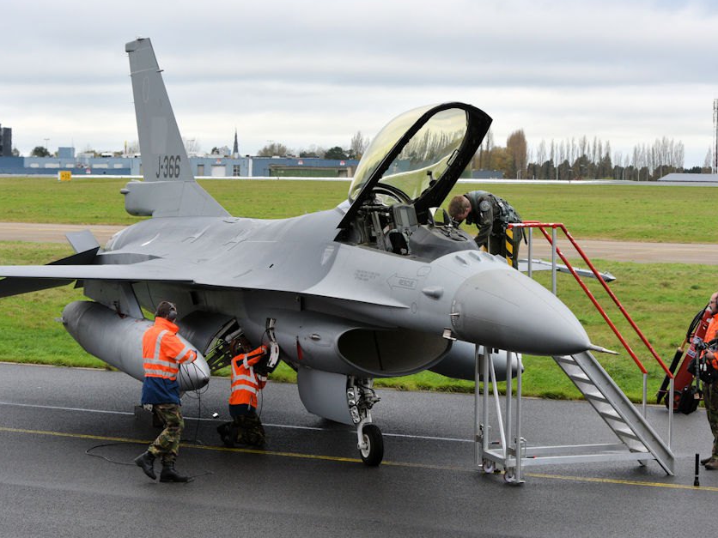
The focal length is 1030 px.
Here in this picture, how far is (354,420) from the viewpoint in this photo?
38.0ft

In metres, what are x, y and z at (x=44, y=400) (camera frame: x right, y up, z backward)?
(-4.54, -1.90, -14.99)

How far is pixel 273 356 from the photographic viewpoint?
12069 millimetres

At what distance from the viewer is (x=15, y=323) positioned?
22413mm

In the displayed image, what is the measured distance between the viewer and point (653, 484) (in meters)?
10.7

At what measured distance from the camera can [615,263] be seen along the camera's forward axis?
98.3 feet

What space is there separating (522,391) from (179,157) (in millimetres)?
6712

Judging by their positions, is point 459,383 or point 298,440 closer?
point 298,440

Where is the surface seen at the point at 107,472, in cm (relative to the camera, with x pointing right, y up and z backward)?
(-269, -218, -1111)

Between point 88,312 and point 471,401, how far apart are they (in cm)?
566

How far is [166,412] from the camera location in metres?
10.7

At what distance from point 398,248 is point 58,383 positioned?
7.48 meters

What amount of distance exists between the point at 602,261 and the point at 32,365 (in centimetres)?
1819

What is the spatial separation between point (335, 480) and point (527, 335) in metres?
2.83

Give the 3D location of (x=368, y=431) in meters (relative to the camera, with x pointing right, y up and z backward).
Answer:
(0.11, -1.79, -11.39)

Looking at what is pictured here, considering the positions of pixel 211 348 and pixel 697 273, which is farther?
pixel 697 273

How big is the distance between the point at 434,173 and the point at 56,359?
30.6 feet

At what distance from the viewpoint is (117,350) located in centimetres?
1303

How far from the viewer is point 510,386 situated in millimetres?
10879

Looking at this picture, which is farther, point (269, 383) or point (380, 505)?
point (269, 383)

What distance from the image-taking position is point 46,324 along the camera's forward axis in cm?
2243

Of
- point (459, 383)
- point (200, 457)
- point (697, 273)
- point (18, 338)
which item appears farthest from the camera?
point (697, 273)

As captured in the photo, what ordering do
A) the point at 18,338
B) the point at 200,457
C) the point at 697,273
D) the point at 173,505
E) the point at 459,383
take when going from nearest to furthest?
the point at 173,505 → the point at 200,457 → the point at 459,383 → the point at 18,338 → the point at 697,273
